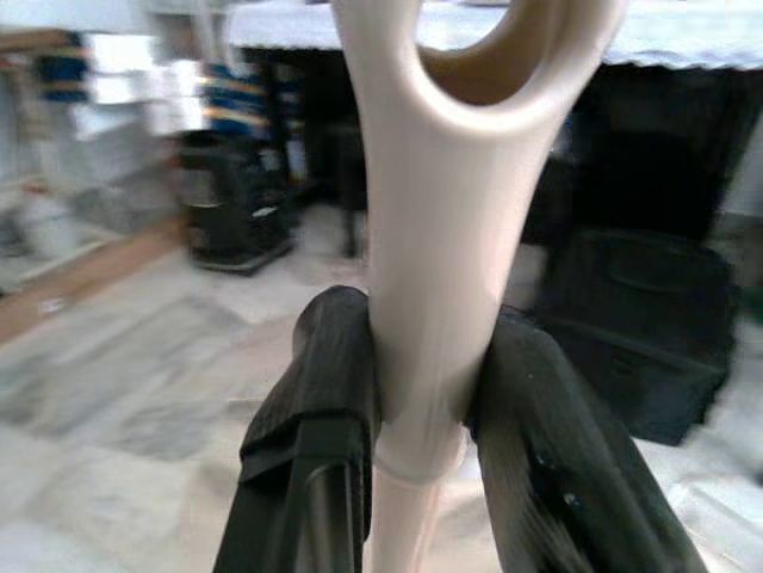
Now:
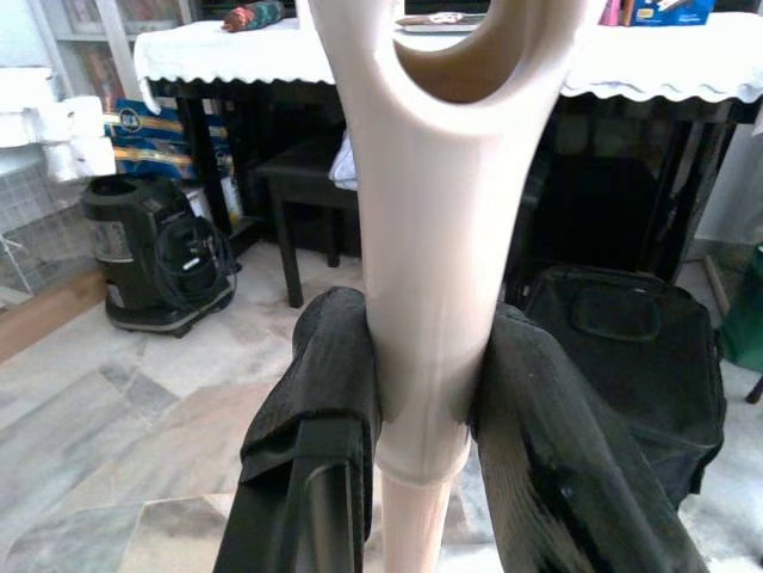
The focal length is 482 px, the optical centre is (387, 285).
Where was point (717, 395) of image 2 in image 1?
[731, 335]
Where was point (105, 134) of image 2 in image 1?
[196, 94]
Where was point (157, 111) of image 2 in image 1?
[238, 76]
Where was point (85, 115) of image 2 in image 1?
[180, 76]
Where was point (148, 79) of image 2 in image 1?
[233, 46]
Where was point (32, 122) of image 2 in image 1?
[136, 82]
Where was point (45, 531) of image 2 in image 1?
[148, 414]
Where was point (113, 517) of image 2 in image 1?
[201, 408]
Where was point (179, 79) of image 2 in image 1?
[261, 46]
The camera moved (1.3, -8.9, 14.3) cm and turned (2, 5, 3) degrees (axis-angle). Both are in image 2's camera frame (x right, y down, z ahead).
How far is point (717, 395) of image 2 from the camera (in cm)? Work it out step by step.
Match in image 1: (731, 335)
Lens distortion: small
Without the rotation = (731, 335) rotated by (-2, -5, -3) degrees = (675, 333)
Parallax in y = 333 − 395 = -62 px
Pixels from centre = 333 − 285 = 48 px
Depth = (focal length × move down − pixels from centre × move ahead) / parallax = (482 × (-8.9) − 48 × 14.3) / (-62) = (-4289.8 − 686.4) / (-62) = -4976.2 / (-62) = 80.3 cm
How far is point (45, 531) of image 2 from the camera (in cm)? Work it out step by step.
Match in image 1: (148, 414)
Lens distortion: small
Without the rotation = (148, 414) rotated by (-2, -5, -3) degrees = (98, 453)
Parallax in y = 453 − 531 = -78 px
Pixels from centre = 453 − 285 = 168 px
Depth = (focal length × move down − pixels from centre × move ahead) / parallax = (482 × (-8.9) − 168 × 14.3) / (-78) = (-4289.8 − 2402.4) / (-78) = -6692.2 / (-78) = 85.8 cm
